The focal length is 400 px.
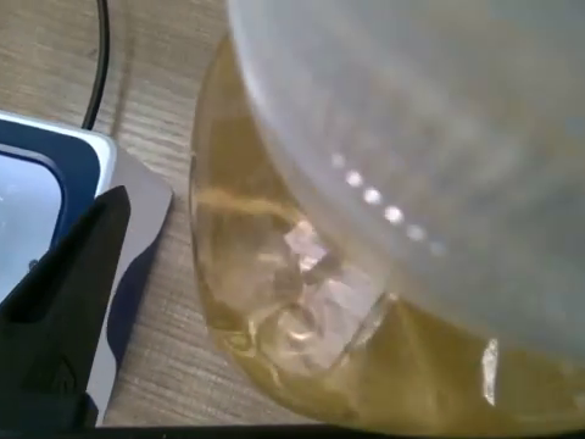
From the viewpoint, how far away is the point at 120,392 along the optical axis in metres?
0.179

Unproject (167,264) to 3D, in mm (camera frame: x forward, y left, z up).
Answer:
(190, 62, -22)

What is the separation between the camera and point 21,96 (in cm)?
20.4

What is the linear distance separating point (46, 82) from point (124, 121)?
54 millimetres

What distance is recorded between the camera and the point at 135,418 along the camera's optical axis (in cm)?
17.8

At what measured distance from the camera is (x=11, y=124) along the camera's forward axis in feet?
0.418

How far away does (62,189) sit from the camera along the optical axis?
0.432 ft

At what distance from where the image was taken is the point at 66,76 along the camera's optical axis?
208 mm

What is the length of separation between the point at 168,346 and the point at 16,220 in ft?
0.291

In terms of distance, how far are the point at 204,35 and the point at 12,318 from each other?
7.48 inches

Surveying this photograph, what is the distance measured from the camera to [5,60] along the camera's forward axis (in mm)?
209

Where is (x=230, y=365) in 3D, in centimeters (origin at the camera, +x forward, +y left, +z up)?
(18.3, 2.9, -6.8)

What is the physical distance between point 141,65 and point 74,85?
0.039 meters

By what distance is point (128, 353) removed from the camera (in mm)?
181

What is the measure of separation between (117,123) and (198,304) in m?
0.104

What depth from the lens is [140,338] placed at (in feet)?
0.601

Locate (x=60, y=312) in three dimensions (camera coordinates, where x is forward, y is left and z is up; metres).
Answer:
(0.077, 0.048, -0.019)
